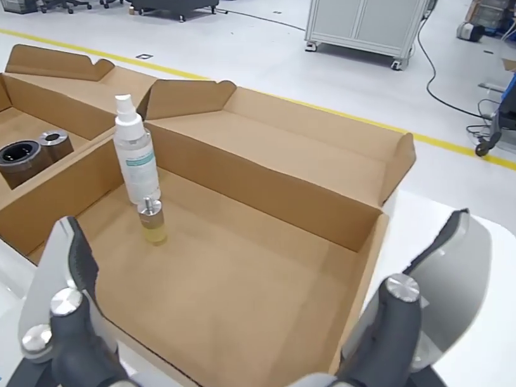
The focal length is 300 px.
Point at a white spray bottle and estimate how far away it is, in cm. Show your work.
Location: (134, 153)
Edges: (116, 152), (152, 144)
Size in the image = sqrt((152 - 116)**2 + (152 - 144)**2) = 37 px
Physical size ~ 3.8 cm
Distance = focal length * physical size / size in the image = 300 * 3.8 / 37 = 30.8 cm
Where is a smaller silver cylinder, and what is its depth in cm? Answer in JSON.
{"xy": [54, 144], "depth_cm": 39.2}
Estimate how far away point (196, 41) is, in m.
3.05
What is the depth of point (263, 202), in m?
0.38
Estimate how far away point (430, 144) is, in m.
1.80
